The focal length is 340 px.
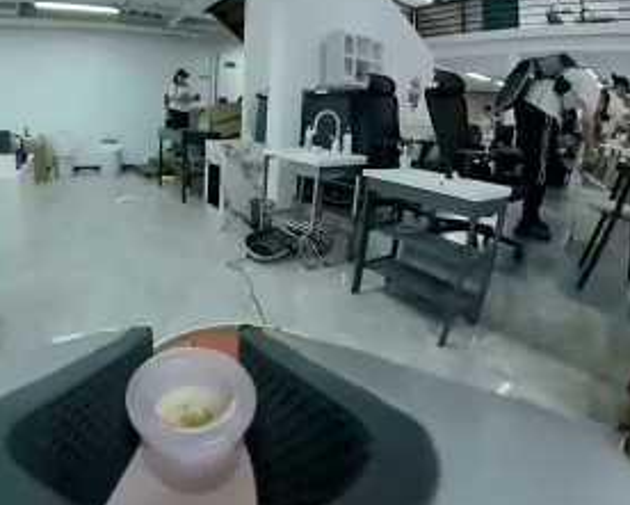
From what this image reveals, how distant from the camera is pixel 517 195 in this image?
212.4cm

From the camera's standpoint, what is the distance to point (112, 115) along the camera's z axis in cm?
448.4

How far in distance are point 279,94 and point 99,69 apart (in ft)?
11.582

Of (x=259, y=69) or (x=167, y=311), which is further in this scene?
(x=259, y=69)

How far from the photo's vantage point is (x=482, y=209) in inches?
65.06

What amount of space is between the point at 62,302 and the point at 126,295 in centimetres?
38.0

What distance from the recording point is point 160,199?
12.400 feet

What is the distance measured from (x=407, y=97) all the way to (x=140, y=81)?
14.490 feet

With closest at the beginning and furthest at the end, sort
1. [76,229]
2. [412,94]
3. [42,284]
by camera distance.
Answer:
[42,284] < [76,229] < [412,94]

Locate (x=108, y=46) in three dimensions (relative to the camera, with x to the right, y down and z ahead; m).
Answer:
(-3.119, -3.141, 4.030)

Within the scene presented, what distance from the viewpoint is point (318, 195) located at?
2.449 m

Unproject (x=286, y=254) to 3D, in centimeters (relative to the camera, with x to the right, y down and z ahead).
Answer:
(-22.1, 2.2, 280.7)

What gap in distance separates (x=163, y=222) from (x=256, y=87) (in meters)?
1.780

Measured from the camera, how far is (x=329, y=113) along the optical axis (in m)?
2.549

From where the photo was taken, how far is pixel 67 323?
5.023ft

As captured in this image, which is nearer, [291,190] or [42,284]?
[42,284]

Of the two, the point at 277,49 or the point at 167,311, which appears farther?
the point at 277,49

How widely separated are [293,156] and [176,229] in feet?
4.237

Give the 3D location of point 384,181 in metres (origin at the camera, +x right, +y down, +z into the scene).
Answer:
(0.397, -0.381, 1.975)

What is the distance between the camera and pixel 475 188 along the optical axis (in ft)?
6.011

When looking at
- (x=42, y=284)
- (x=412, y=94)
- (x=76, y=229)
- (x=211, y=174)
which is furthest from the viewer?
(x=412, y=94)

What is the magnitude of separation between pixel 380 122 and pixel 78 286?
2.523 metres

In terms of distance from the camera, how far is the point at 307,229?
9.061 ft
